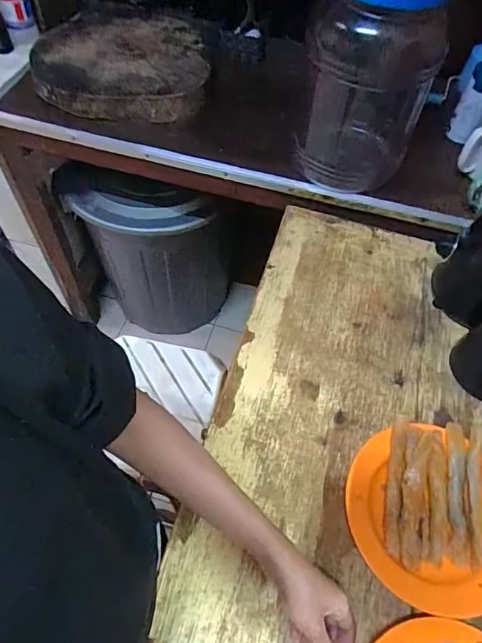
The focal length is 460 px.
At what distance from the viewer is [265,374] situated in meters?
0.670

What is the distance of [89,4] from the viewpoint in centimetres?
100.2

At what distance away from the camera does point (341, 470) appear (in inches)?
23.80

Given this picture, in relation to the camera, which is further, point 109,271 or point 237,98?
point 109,271

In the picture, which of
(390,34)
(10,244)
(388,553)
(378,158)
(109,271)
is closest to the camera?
(388,553)

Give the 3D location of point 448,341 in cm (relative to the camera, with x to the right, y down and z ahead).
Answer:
(32.5, 3.2, 71.8)

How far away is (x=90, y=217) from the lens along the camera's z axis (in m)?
1.091

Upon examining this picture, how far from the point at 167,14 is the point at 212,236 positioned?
661 millimetres

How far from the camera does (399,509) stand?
0.553 m

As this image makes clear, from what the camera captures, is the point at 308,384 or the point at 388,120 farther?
the point at 388,120

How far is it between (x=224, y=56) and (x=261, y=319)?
699 mm

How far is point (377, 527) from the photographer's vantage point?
1.840ft

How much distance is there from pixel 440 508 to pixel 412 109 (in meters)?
0.632

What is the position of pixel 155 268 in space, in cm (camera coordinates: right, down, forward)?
(-23.1, -14.5, 124.4)

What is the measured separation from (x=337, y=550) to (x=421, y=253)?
51.2 centimetres

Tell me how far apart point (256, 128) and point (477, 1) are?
0.449m

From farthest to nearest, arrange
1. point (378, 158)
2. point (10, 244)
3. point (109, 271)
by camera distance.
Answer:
point (109, 271), point (10, 244), point (378, 158)

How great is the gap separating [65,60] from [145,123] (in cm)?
22.7

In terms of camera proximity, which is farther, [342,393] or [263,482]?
[342,393]

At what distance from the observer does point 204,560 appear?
1.754ft

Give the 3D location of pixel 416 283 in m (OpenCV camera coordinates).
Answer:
(0.300, -0.065, 0.780)

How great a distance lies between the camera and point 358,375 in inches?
26.67

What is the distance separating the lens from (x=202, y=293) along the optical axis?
1.584m
